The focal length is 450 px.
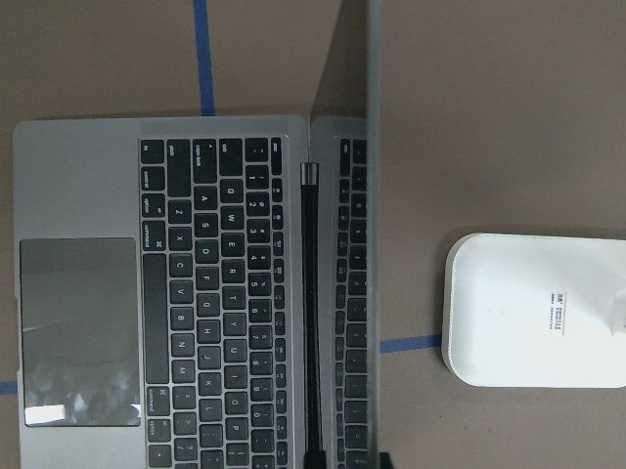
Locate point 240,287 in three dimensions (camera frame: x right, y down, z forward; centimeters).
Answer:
(-5.5, 3.9, 34.0)

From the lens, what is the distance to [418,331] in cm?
36.3

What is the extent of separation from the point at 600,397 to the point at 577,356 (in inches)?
2.15

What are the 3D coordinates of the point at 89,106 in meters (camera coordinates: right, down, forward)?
(-0.165, -0.096, 0.334)

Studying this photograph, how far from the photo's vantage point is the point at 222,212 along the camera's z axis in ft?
1.110

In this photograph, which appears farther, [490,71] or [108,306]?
[490,71]

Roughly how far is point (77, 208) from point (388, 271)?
0.239 meters

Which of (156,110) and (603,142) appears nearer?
(156,110)

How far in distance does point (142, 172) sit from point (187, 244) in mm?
62

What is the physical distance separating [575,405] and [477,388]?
8.6cm

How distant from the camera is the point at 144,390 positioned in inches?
13.28

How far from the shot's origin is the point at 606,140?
14.76 inches

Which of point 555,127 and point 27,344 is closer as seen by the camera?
point 27,344

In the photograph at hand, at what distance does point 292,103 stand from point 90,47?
154mm

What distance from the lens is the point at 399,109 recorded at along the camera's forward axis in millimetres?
358

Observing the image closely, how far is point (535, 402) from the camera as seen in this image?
372 mm

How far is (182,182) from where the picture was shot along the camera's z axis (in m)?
0.336

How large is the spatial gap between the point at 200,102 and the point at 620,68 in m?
0.345

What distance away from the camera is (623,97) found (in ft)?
1.233

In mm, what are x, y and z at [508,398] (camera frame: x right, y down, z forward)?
(159, 132, 369)

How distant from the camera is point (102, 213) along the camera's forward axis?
33.3 centimetres
